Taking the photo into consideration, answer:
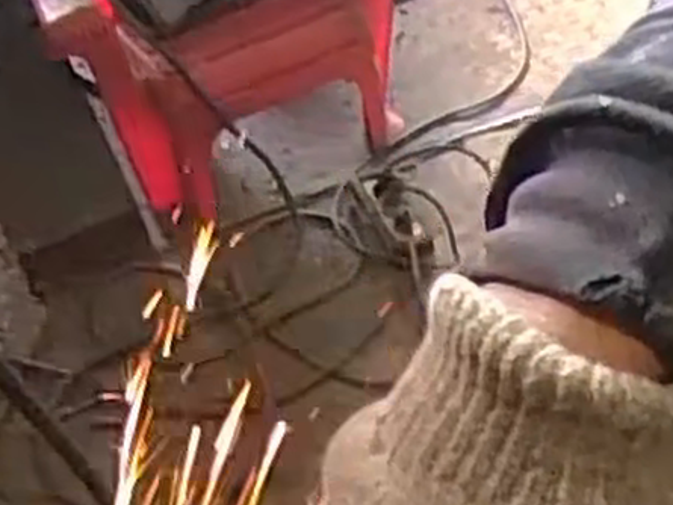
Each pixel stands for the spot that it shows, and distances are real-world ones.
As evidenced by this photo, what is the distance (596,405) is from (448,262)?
1.294 m

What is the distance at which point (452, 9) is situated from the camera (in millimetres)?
1732

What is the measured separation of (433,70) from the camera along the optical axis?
1642mm

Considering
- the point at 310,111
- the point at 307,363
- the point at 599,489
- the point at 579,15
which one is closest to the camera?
the point at 599,489

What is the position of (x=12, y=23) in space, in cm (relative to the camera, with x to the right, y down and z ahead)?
(-35.0, -24.9, 129.4)

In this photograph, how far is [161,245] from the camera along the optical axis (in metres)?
1.493

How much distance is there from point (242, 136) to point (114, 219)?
0.191 metres

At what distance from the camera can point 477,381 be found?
8.62 inches

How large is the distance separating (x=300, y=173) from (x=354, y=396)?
353 mm

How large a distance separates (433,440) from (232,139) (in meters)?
1.264

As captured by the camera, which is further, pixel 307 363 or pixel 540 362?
pixel 307 363

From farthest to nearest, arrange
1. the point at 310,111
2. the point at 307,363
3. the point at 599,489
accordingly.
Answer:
1. the point at 310,111
2. the point at 307,363
3. the point at 599,489

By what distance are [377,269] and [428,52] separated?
0.392 metres

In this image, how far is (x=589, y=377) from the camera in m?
0.207

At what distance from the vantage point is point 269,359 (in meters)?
1.370

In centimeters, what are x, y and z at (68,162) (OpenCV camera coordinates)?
(-32.1, -10.8, 142.5)

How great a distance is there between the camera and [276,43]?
145.0 cm

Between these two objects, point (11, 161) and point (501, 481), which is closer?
point (501, 481)

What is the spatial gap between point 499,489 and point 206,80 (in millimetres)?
1239

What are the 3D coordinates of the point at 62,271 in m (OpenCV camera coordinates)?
(-0.326, 0.023, 1.413)

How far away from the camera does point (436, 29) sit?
1706 mm

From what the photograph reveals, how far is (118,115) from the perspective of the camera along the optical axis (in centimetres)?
140.1
